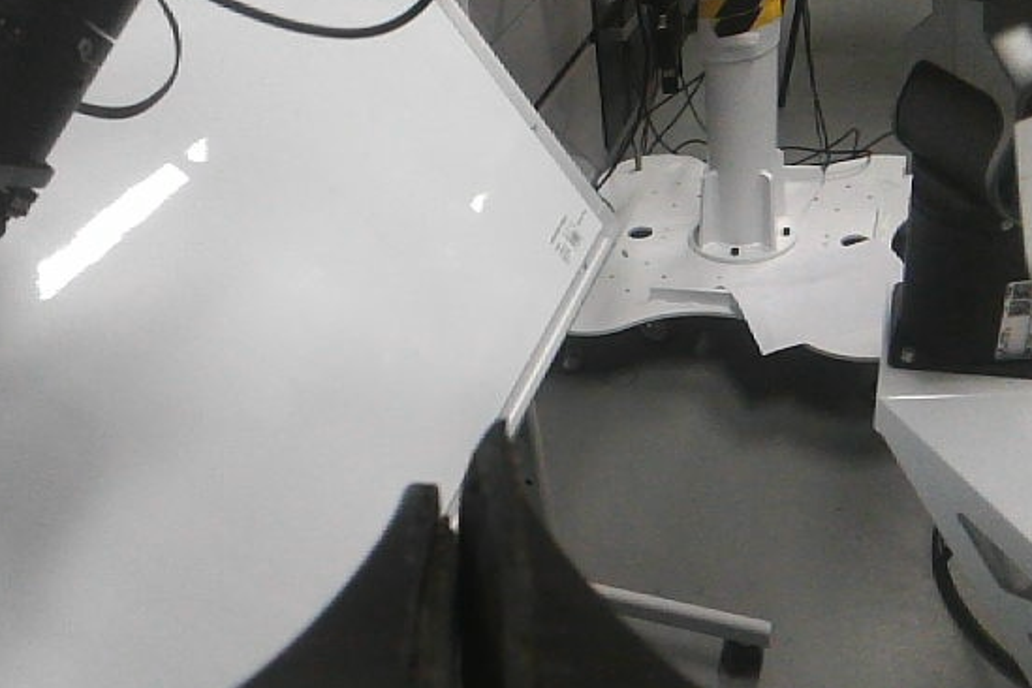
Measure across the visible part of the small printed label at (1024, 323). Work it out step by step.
Real size ≈ 4.1 cm
Endpoints: (1024, 281), (1024, 358)
Size in pixels = 358 - 281 = 77 px
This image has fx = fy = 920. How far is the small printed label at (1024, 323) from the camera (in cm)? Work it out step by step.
Depth = focal length * real size / size in pixels = 920 * 4.1 / 77 = 49.0 cm
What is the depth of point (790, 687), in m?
1.225
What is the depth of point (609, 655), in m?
0.079
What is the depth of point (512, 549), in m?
0.097
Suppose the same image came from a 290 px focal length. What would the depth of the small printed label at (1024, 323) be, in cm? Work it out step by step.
Depth = focal length * real size / size in pixels = 290 * 4.1 / 77 = 15.4 cm
